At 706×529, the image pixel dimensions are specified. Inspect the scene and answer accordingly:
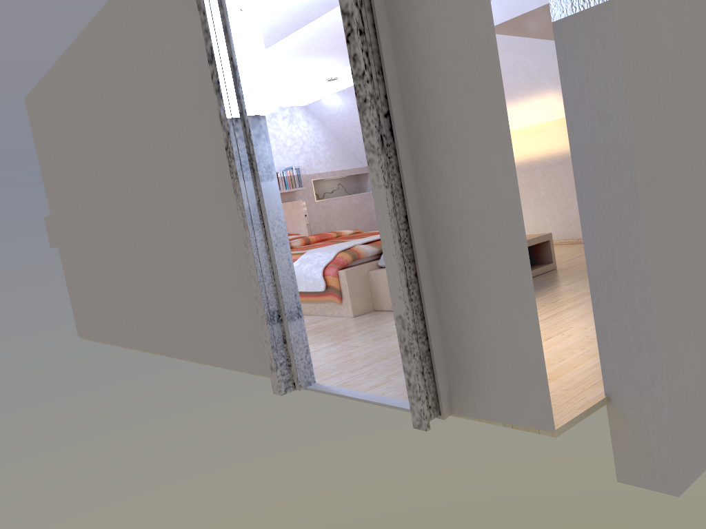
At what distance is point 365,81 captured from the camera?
80.4 inches

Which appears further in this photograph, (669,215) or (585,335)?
(585,335)

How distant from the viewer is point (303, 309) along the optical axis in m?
5.02

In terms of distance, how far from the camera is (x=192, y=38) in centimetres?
321

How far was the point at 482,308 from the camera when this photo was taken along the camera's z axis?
81.8 inches

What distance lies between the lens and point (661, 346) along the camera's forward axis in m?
2.01

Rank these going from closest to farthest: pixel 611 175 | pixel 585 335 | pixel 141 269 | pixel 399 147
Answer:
pixel 611 175 → pixel 399 147 → pixel 585 335 → pixel 141 269

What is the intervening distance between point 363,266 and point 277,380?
1.85m

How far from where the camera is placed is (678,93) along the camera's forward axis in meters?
2.16

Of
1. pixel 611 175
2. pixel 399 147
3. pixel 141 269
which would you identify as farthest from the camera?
pixel 141 269

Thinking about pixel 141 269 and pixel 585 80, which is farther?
pixel 141 269

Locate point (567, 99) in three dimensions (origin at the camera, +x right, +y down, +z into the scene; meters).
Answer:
(0.73, -0.56, 2.07)

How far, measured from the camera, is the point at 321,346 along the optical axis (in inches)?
149

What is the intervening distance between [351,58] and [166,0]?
1801mm

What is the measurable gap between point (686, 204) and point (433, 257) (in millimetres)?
912

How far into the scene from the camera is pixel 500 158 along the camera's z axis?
1.90 meters

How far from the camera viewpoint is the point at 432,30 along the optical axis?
200 centimetres

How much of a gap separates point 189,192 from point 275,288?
107 centimetres

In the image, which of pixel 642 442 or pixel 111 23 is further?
pixel 111 23

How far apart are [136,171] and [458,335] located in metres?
2.85

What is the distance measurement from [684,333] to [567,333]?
38.5 inches

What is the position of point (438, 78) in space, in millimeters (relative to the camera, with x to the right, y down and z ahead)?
(284, -615, 2025)

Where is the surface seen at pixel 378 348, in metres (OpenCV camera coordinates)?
(0.14, 0.48, 3.46)
